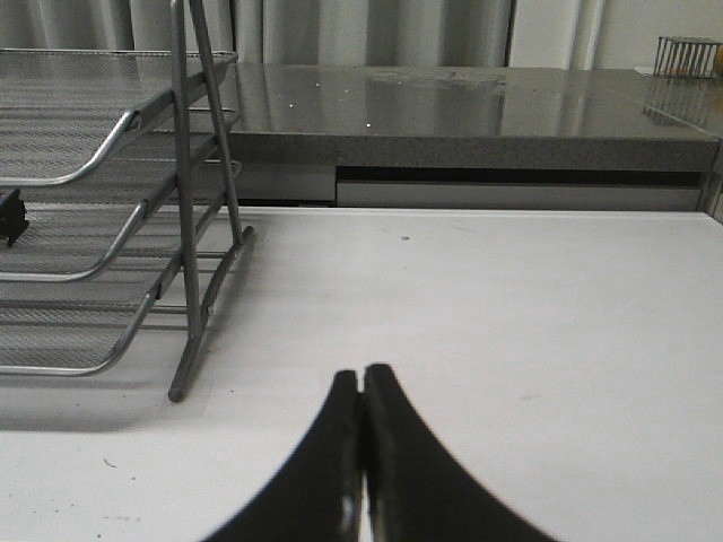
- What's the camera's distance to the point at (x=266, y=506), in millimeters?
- Depth: 68 mm.
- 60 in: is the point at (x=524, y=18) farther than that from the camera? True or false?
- false
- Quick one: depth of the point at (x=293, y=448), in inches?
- I'd estimate 13.6 in.
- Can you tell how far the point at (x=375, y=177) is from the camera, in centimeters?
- The point at (x=375, y=177) sits about 69.3 cm away.
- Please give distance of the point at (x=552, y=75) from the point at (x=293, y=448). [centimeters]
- ~96.7 cm
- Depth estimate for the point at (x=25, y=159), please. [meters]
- 0.333 m, roughly.
